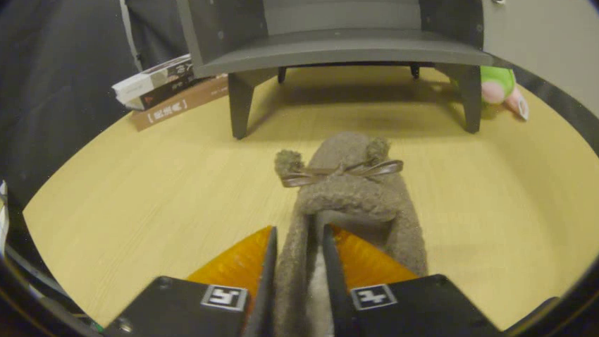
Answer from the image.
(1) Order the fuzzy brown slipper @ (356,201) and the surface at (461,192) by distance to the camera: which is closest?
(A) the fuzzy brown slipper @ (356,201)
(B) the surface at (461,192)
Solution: (A)
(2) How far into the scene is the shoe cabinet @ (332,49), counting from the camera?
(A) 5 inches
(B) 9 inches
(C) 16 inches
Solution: (B)
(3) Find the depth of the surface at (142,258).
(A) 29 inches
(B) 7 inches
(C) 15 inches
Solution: (B)
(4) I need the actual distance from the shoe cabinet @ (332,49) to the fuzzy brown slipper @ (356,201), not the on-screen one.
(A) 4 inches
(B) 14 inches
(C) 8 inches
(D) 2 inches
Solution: (C)
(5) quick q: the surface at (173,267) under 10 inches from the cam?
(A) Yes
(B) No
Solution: (A)
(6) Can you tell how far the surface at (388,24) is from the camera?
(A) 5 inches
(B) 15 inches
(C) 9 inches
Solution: (B)
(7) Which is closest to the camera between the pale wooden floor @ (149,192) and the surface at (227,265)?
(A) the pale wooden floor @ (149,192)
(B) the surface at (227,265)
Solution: (B)
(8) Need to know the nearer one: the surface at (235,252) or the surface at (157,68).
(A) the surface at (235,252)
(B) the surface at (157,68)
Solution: (A)
